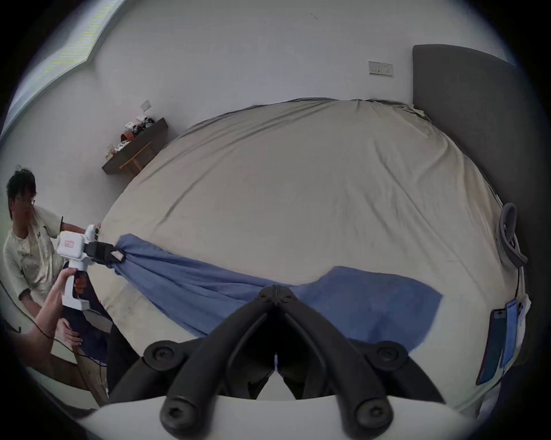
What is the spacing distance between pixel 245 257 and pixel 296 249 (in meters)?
0.096

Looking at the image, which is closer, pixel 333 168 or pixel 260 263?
pixel 260 263

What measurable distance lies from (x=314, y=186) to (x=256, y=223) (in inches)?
6.48

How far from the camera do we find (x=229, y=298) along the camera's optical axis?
9.24 inches

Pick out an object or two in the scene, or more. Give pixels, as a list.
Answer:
- grey headboard (465, 124)
- small side table (134, 149)

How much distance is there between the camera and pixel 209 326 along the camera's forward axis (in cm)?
21.0

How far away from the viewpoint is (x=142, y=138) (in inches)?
42.35

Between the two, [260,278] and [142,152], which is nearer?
[260,278]

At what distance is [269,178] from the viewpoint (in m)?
0.431

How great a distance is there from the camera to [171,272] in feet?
0.931

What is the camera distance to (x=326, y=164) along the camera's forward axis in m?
0.419

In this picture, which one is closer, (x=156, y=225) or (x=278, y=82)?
(x=156, y=225)

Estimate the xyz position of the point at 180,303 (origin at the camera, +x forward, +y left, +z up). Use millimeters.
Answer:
(240, 172, -151)

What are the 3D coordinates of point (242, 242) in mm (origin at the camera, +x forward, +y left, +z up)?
(319, 66, -44)

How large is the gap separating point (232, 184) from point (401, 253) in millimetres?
442

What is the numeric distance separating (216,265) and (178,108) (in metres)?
1.678

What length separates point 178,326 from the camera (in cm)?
22.7

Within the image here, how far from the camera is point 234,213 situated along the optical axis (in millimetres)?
376
